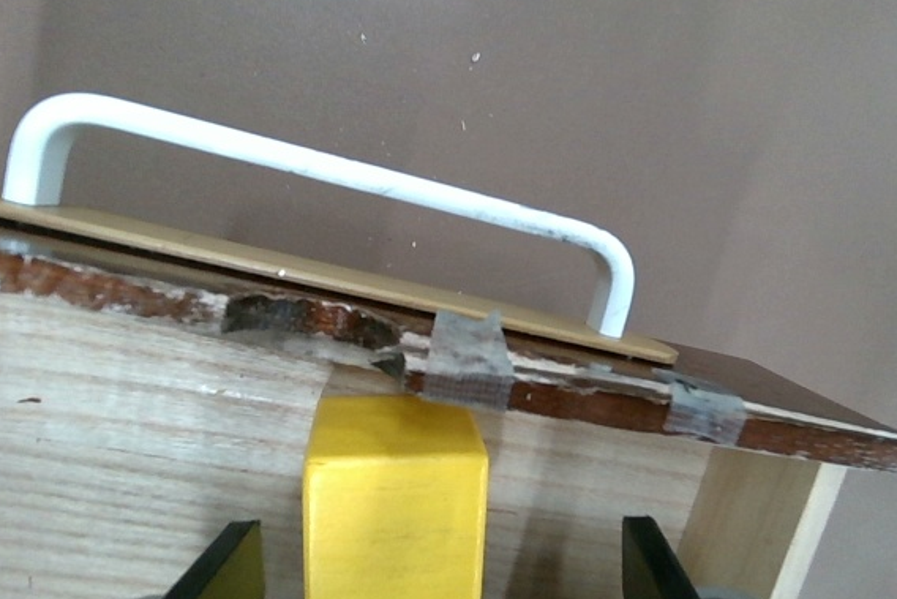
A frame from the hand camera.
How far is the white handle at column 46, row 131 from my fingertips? about 140 mm
